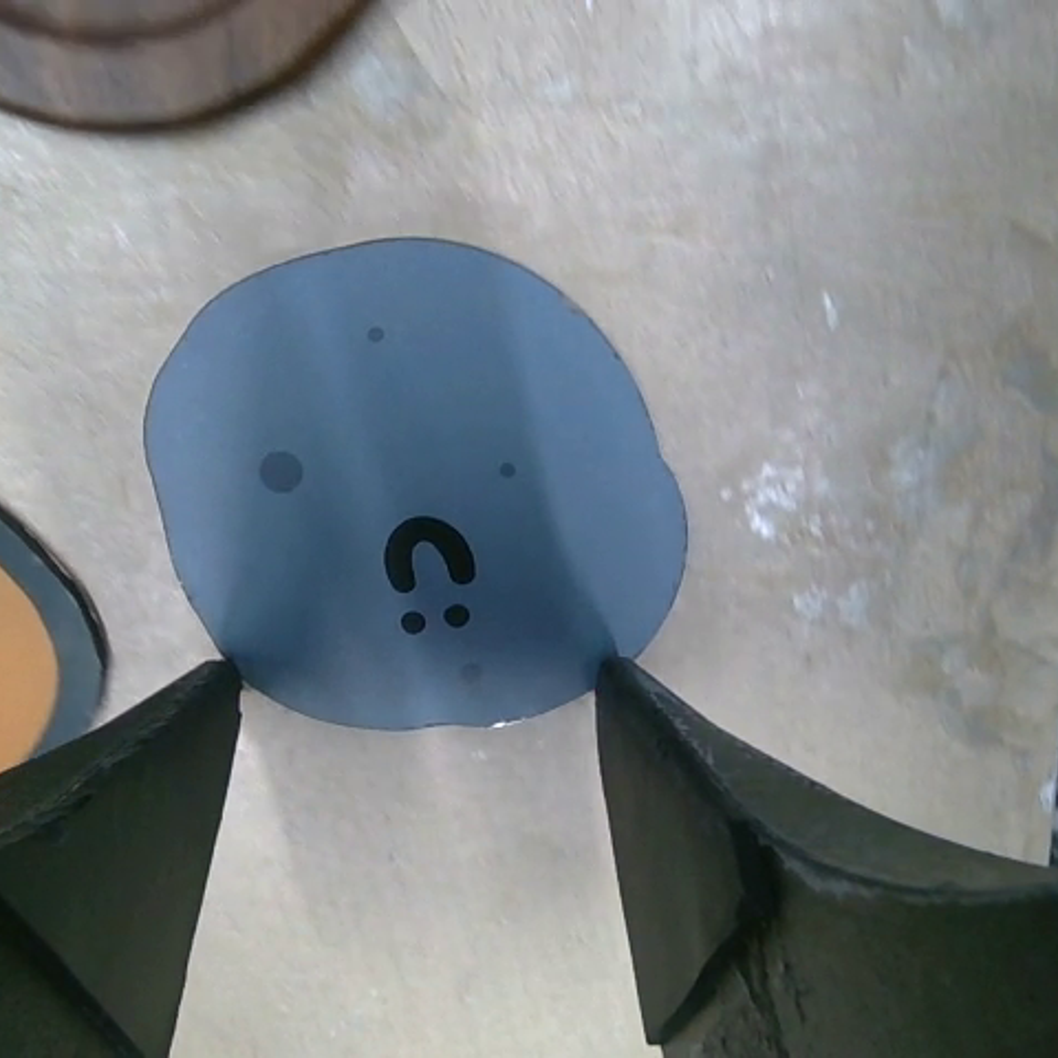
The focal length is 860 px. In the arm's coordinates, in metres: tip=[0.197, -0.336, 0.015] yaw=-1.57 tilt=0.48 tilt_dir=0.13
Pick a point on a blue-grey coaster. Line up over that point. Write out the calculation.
Blue-grey coaster: pixel (424, 519)
Going straight down, the gripper lands at: (417, 672)
Gap right in the image ≈ 0.001 m
Gap up in the image ≈ 0.029 m
Image right, in the arm's axes = (cos(yaw), sin(yaw)) = (cos(-1.57), sin(-1.57)) = (0.001, -1.000)
Image up, in the arm's axes = (-sin(yaw), cos(yaw)) = (1.000, 0.001)
Move = gap right * image right + gap up * image up = 0.001 * (0.001, -1.000) + 0.029 * (1.000, 0.001) = (0.029, -0.001) m
New position = tip + move = (0.197, -0.336) + (0.029, -0.001) = (0.226, -0.337) m
Distance to move = sqrt(0.029^2 + (-0.001)^2) = 0.029 m
Lined up before moving (within 0.02 m)? 0.029 >= 0.02, so no
